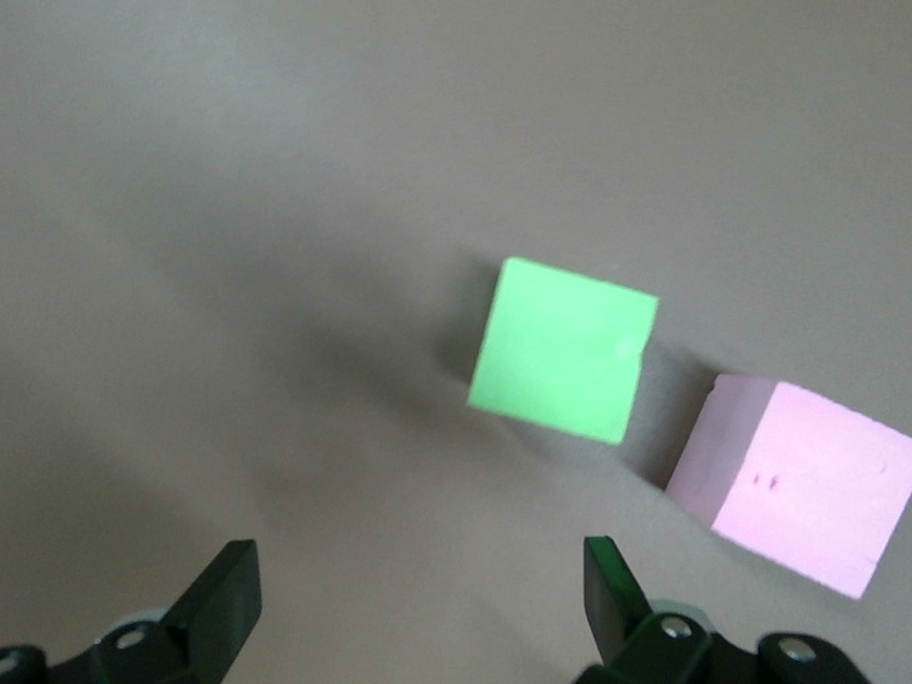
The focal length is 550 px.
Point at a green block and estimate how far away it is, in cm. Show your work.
Position in the image: (567, 334)
Endpoints: (487, 329), (639, 371)
Size in the image = √((639 − 487)² + (371 − 329)²) = 158 px
Physical size ≈ 5.9 cm
Distance = focal length × physical size ÷ size in the image = 550 × 5.9 ÷ 158 = 20.5 cm
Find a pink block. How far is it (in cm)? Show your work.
Position in the image: (800, 478)
Endpoints: (758, 553), (831, 400)
Size in the image = √((831 − 758)² + (553 − 400)²) = 170 px
Physical size ≈ 6.3 cm
Distance = focal length × physical size ÷ size in the image = 550 × 6.3 ÷ 170 = 20.4 cm
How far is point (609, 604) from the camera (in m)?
0.122
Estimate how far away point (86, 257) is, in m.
0.281
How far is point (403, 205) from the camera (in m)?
0.271
